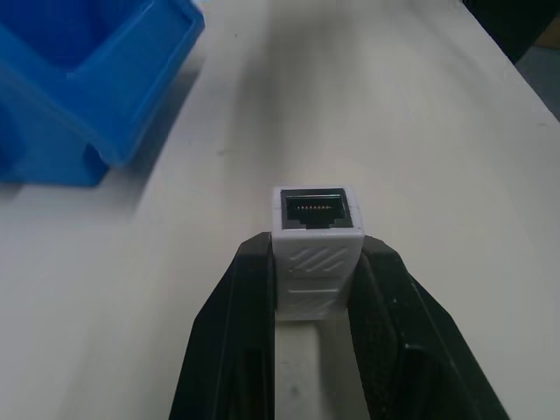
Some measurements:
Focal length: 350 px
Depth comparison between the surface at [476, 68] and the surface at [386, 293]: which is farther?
the surface at [476, 68]

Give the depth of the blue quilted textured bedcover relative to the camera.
not in this picture

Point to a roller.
no roller in this image

